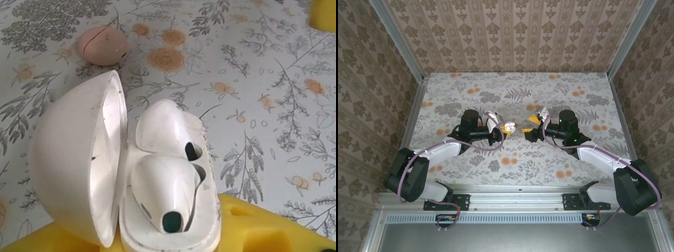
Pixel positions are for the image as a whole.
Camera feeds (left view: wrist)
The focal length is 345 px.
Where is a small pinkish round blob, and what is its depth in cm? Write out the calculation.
Pixel: (103, 44)
Edges: (78, 49), (126, 42)
Size in the image = sqrt((126 - 78)**2 + (49 - 42)**2) = 49 px
Actual size ~ 4.9 cm
Depth = focal length * actual size / size in the image = 345 * 4.9 / 49 = 34.5 cm
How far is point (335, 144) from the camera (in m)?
0.32
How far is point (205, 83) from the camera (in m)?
0.35
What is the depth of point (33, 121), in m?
0.29
